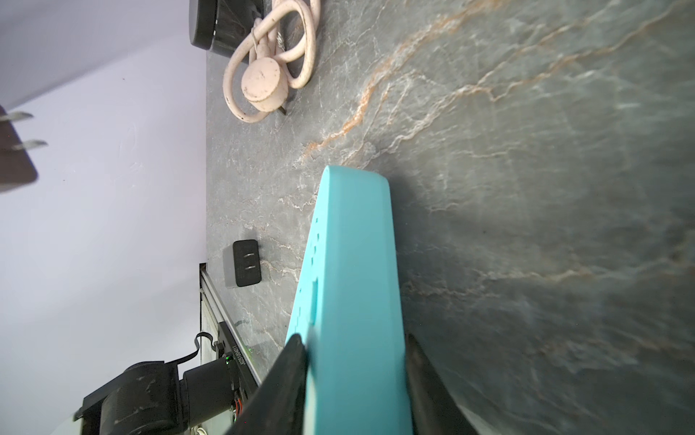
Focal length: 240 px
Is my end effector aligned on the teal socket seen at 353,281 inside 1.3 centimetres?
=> no
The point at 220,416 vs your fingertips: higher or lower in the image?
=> In the image, the point at 220,416 appears lower than the fingertips.
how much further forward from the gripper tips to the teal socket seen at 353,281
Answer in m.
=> 0.005 metres or so.
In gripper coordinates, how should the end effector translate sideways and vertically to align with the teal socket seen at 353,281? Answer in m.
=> Shift 0.001 metres to the right and 0.028 metres up.
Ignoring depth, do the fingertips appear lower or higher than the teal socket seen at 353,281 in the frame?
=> In the frame, the fingertips appear lower than the teal socket seen at 353,281.
